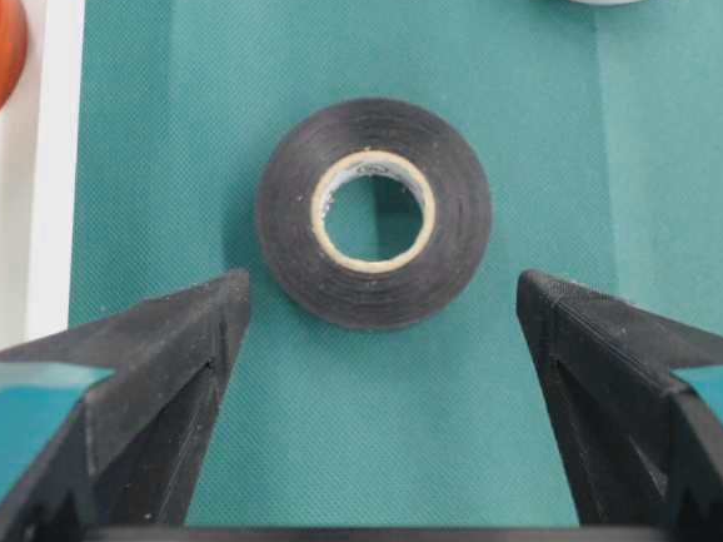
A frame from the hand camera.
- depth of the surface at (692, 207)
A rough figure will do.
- 252 mm
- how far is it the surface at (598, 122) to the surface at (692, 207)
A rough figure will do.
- 40 mm
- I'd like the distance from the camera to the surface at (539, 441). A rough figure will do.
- 241 mm
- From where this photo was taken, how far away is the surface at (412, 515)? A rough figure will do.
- 238 mm
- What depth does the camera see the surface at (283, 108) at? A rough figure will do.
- 258 mm
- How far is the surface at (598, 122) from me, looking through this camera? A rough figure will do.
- 257 mm
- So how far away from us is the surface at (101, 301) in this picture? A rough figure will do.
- 249 mm
